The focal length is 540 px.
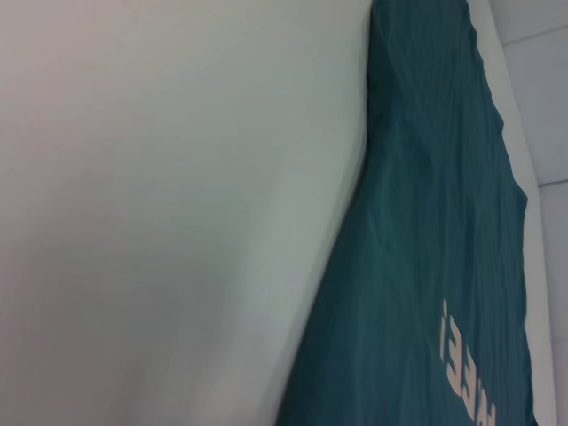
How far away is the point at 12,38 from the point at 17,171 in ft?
0.101

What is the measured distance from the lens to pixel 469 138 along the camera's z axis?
1.937 ft

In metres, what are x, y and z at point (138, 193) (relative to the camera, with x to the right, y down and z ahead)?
(-0.039, -0.007, 0.150)

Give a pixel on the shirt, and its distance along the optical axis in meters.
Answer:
[426,267], 0.371 meters

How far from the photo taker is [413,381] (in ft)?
1.011

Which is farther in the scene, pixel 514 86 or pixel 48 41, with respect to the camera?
pixel 514 86

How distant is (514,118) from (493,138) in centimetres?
34.0

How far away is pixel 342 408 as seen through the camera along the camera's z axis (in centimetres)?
21.1

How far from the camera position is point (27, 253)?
0.118 m

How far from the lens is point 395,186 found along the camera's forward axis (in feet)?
1.067

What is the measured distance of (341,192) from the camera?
0.276 meters

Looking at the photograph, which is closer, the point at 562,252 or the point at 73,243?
the point at 73,243

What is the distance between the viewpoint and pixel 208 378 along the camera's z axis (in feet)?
0.537

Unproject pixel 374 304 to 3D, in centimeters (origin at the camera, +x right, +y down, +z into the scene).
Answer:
(4.8, 4.4, 26.8)

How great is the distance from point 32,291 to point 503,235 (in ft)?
2.167

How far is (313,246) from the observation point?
0.240 meters

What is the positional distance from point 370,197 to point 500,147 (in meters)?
0.556

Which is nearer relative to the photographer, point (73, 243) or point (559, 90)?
point (73, 243)
